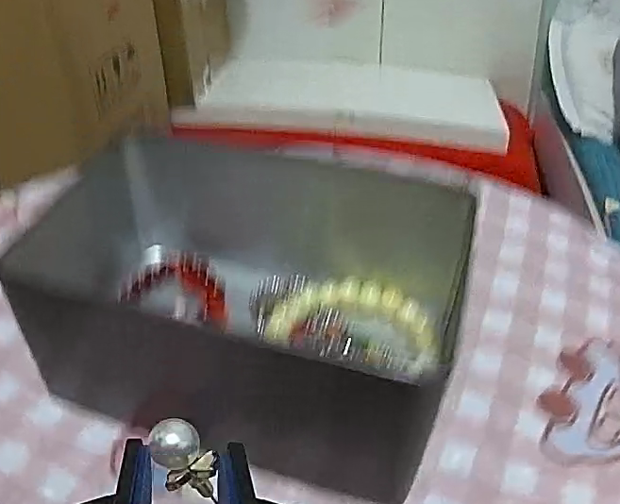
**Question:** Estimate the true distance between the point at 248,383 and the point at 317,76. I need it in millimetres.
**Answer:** 1207 millimetres

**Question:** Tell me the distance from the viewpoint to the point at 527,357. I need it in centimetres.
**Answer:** 22.9 centimetres

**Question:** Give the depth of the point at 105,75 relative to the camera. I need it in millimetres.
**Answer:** 807 millimetres

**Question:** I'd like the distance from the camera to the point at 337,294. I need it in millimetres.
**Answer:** 244 millimetres

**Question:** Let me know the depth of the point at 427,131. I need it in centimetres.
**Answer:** 111.1 centimetres

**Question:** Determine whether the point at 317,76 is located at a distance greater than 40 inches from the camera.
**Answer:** yes

